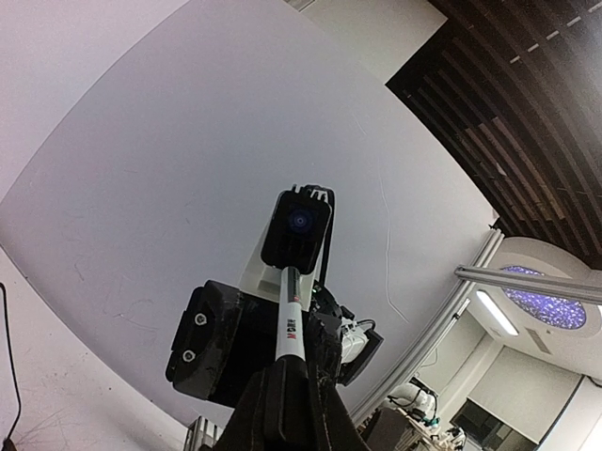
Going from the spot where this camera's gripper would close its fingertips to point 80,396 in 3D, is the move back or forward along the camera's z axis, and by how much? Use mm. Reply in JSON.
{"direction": "forward", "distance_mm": 347}

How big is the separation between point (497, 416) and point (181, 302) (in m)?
5.298

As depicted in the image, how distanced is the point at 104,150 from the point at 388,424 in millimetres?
1401

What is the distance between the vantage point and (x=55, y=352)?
0.482 m

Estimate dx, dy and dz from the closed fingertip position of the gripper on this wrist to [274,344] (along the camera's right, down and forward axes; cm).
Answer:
(-1.1, 2.2, 8.7)

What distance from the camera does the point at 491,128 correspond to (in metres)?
2.468

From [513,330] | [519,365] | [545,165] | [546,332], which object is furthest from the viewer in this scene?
[519,365]

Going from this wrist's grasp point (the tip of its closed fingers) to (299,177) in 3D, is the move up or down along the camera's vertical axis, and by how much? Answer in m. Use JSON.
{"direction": "up", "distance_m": 0.150}

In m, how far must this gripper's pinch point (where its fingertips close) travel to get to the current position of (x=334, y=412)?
0.030

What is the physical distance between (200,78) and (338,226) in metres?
0.488

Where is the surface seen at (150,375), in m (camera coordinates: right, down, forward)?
(-0.335, 0.365, 0.641)

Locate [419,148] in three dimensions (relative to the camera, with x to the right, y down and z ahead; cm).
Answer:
(33.5, -18.7, 78.6)

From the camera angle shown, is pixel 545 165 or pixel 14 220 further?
pixel 545 165

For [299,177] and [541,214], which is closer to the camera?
[299,177]

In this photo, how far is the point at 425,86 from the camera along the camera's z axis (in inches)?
107.03

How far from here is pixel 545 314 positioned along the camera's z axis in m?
2.790

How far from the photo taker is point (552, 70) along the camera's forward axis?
1549 mm

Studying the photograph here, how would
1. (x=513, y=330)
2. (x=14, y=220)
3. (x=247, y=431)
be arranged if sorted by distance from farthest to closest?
1. (x=513, y=330)
2. (x=14, y=220)
3. (x=247, y=431)

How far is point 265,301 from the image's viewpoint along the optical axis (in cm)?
19.0

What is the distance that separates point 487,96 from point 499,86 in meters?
0.186

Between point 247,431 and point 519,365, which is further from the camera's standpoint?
point 519,365

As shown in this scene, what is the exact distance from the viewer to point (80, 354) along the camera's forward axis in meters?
0.545

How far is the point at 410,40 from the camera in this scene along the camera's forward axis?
1894mm

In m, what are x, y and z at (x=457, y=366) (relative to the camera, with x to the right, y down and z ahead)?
(2.432, 2.172, 3.965)

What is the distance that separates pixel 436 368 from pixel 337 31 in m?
4.331

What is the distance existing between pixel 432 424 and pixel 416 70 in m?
3.110

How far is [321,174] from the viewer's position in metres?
0.737
